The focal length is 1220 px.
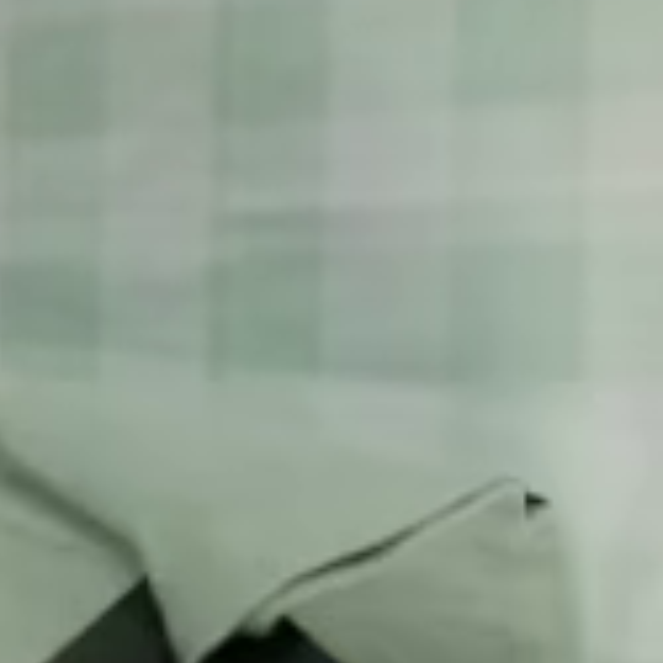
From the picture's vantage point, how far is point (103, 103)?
0.43 meters

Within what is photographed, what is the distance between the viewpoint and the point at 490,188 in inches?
15.31

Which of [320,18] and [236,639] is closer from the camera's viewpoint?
[236,639]

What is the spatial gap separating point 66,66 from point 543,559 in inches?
9.38

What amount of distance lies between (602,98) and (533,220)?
41 millimetres

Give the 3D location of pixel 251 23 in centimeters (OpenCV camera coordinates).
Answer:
(-2.7, -10.5, 41.7)

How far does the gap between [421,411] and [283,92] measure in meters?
0.12

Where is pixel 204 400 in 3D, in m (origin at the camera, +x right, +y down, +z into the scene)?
(-0.043, 0.023, 0.411)

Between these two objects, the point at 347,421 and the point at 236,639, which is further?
the point at 347,421

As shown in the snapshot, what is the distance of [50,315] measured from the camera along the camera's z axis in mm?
430

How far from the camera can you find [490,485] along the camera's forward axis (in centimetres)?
37.9

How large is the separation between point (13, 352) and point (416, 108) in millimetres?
167

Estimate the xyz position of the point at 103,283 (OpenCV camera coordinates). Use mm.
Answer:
(-80, -17, 425)

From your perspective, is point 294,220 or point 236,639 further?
point 294,220

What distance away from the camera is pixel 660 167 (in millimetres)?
375

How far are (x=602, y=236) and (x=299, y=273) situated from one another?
9.5cm

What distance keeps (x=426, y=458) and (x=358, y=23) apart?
14.4cm

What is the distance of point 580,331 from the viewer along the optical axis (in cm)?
37.7

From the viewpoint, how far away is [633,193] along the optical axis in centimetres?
37.6

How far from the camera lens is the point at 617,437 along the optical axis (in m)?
0.37

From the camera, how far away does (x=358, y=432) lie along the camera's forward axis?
1.293 feet
